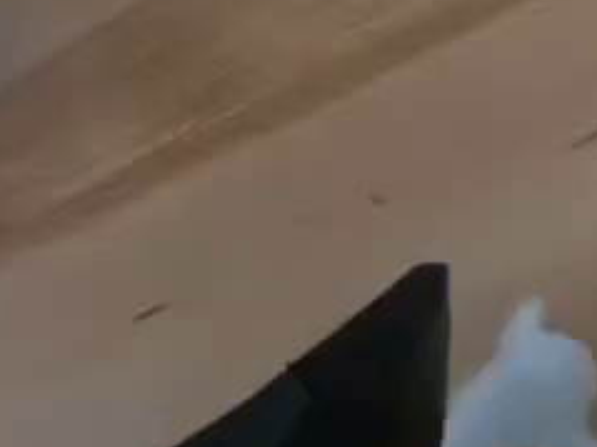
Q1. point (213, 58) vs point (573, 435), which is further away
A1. point (213, 58)

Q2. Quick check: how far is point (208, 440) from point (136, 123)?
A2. roughly 8.8cm

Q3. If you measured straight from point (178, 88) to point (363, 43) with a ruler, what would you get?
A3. roughly 3.2cm

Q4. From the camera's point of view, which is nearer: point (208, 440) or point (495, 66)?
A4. point (208, 440)

